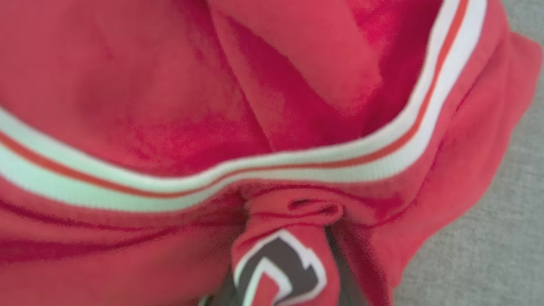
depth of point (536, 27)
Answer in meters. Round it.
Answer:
0.11 m
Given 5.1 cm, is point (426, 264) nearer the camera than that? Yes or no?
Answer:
No
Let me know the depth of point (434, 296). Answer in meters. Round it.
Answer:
0.09 m
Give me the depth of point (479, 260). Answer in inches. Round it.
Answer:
4 in
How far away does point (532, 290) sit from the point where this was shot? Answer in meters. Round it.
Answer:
0.09 m
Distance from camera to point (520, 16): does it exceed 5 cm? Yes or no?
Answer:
Yes
